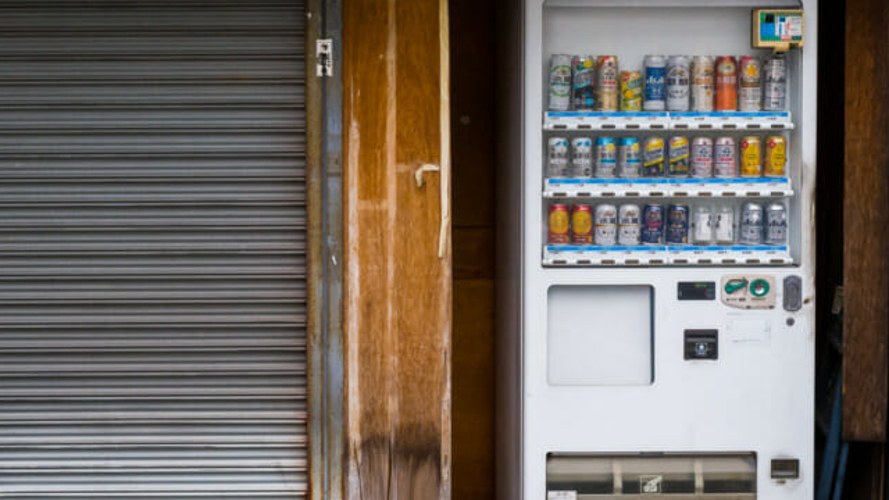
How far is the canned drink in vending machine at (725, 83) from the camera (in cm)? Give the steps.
Opposite edges: (725, 55), (725, 111)
Physical size ≈ 26.4 cm
Size in pixels = 111 − 55 = 56 px
Focal length ≈ 1320 px
Distance from the camera = focal length × physical size ÷ size in pixels = 1320 × 26.4 ÷ 56 = 622.3 cm
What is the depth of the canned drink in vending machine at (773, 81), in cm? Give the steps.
Opposite edges: (775, 50), (774, 111)
Physical size ≈ 29.1 cm
Size in pixels = √((775 − 774)² + (111 − 50)²) = 61 px
Distance from the camera = focal length × physical size ÷ size in pixels = 1320 × 29.1 ÷ 61 = 629.7 cm
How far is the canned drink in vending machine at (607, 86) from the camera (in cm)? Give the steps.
Opposite edges: (608, 55), (607, 111)
Physical size ≈ 26.6 cm
Size in pixels = √((608 − 607)² + (111 − 55)²) = 56 px
Distance from the camera = focal length × physical size ÷ size in pixels = 1320 × 26.6 ÷ 56 = 627.0 cm
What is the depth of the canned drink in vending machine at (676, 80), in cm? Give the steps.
Opposite edges: (678, 54), (677, 111)
Physical size ≈ 26.9 cm
Size in pixels = √((678 − 677)² + (111 − 54)²) = 57 px
Distance from the camera = focal length × physical size ÷ size in pixels = 1320 × 26.9 ÷ 57 = 622.9 cm
